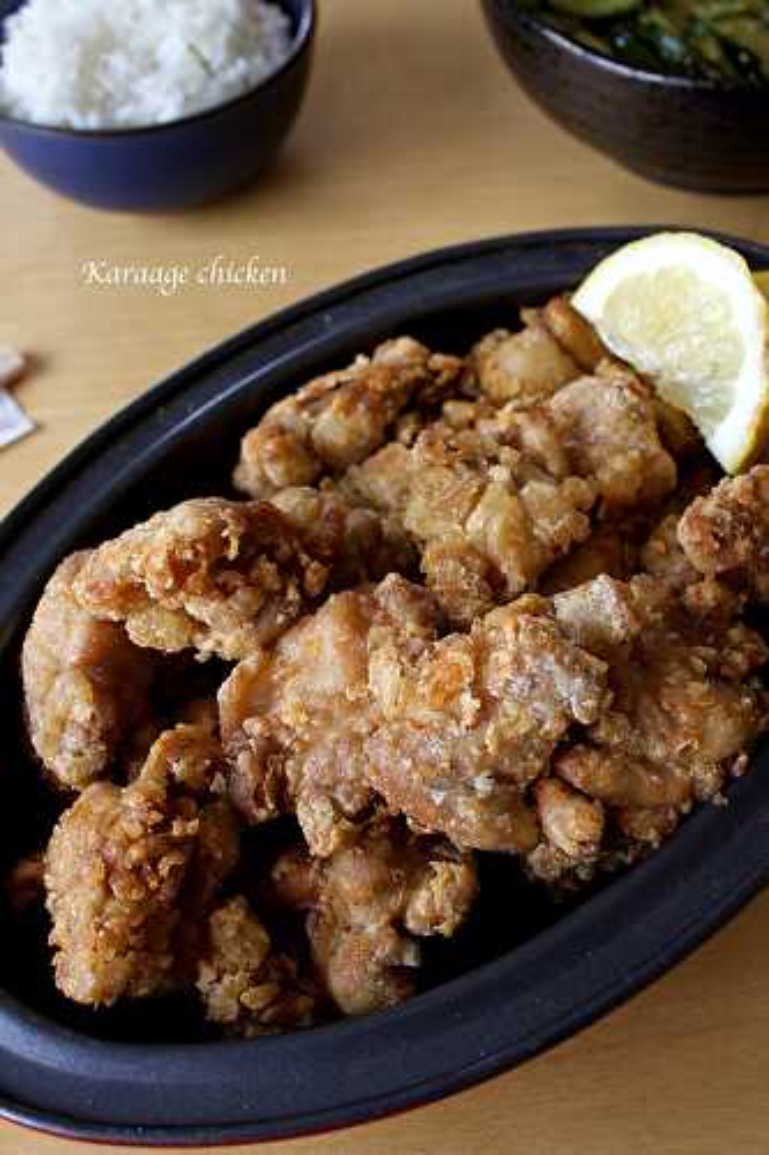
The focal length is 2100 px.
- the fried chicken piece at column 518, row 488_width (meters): 0.043
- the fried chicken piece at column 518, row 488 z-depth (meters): 0.504
